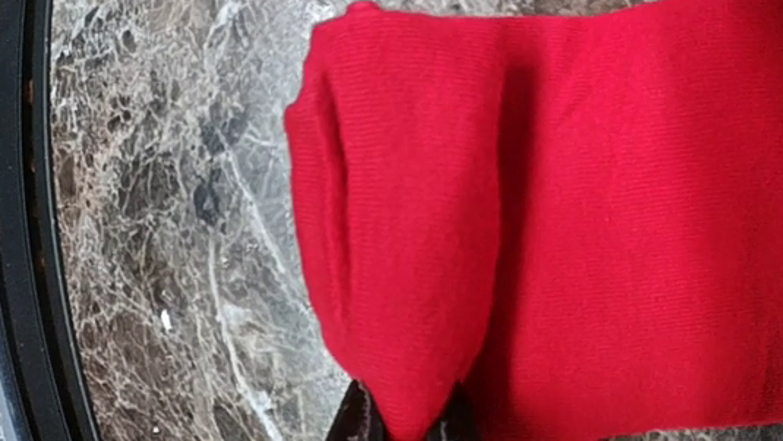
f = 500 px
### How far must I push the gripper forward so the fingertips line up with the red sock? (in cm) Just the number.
1.7

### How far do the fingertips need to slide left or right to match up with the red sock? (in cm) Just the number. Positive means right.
+3.4

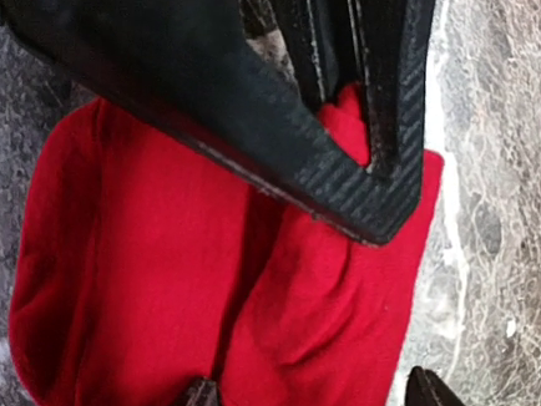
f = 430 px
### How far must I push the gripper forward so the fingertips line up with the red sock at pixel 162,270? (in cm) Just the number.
1.3

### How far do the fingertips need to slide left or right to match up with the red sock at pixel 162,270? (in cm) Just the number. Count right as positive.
-3.4

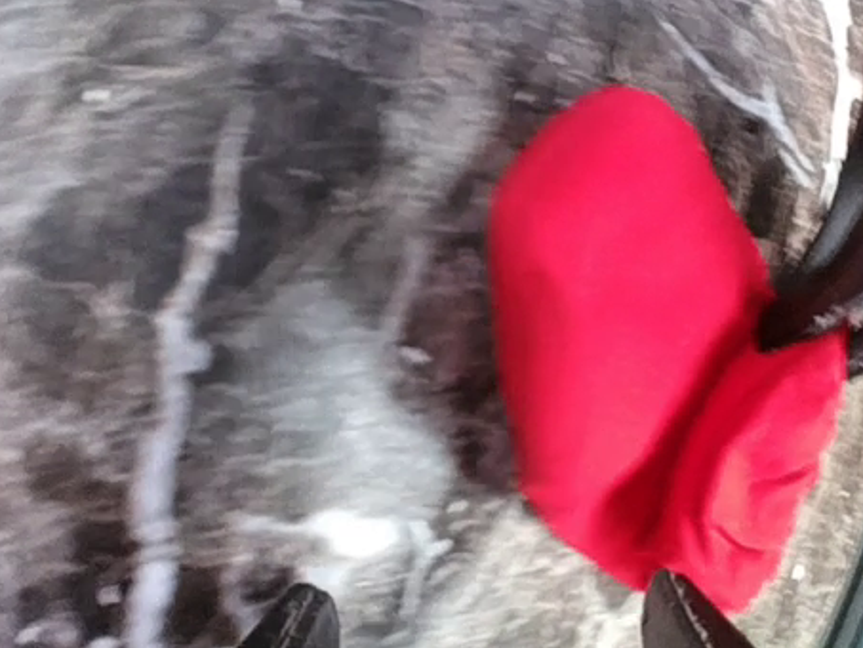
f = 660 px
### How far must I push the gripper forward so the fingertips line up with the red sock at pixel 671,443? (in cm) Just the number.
4.0

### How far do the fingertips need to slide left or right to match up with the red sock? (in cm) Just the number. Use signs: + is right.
+3.8

